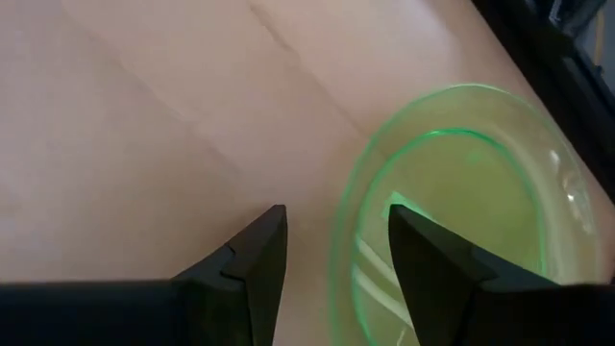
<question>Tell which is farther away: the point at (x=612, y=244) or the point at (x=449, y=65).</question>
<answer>the point at (x=612, y=244)</answer>
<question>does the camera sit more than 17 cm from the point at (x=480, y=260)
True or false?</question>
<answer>false</answer>
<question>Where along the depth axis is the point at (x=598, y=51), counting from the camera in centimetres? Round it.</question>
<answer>17 cm</answer>
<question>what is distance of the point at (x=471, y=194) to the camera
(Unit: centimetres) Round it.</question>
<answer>15 cm</answer>
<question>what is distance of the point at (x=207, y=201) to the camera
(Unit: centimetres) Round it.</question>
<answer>10 cm</answer>
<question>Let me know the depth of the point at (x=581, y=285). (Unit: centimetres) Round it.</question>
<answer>4 cm</answer>
